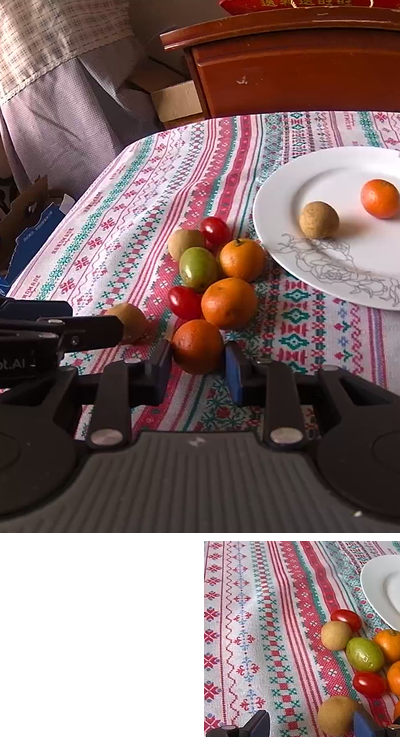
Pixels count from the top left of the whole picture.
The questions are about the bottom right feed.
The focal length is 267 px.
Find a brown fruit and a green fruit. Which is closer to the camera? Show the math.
Brown fruit: pixel (336, 715), depth: about 16.8 cm
Green fruit: pixel (364, 654), depth: about 20.9 cm
Depths: 16.8 < 20.9
Answer: brown fruit
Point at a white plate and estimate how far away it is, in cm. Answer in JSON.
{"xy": [377, 577], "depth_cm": 31.1}
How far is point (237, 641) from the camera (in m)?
0.218
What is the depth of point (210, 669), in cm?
20.0
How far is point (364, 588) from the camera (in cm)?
28.1
